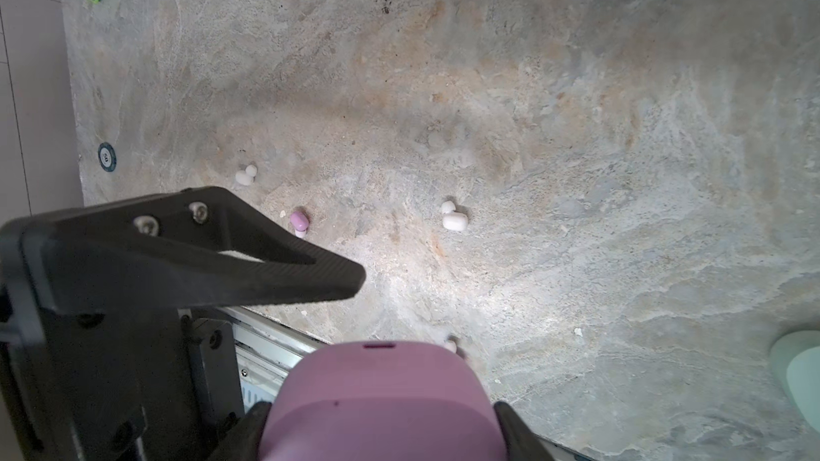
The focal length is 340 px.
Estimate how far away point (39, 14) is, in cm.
52.1
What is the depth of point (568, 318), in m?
0.27
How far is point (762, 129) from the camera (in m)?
0.21
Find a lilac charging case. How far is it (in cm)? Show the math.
Location: (383, 429)
Edge pixels: (266, 423), (498, 423)
Span in pixels = 498 - 266 = 232 px
True span ≈ 5.3 cm
Distance = focal length * true span / span in pixels = 340 * 5.3 / 232 = 7.8 cm
